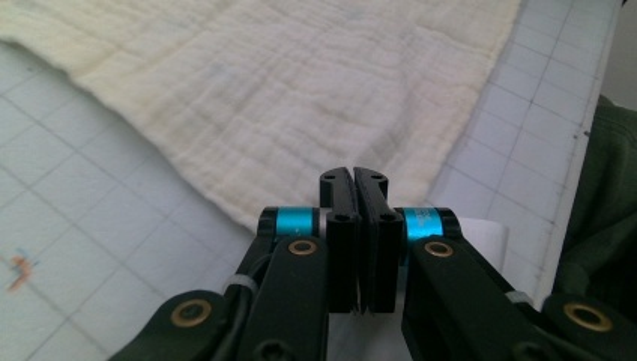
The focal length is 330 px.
Input: please estimate depth for the cloth located at x=301, y=83
Output: 0.151 m.
Input: please estimate depth for pixel x=71, y=345
Output: 0.094 m.
Input: please estimate depth for pixel x=172, y=215
Output: 0.116 m.
Input: please estimate depth for pixel x=176, y=103
Output: 0.141 m.
Input: please estimate depth for pixel x=579, y=51
Output: 0.178 m.
Input: please estimate depth for pixel x=202, y=81
Output: 0.148 m.
Input: Where along the depth axis is pixel x=418, y=101, counting from the camera?
Output: Maybe 0.151 m.
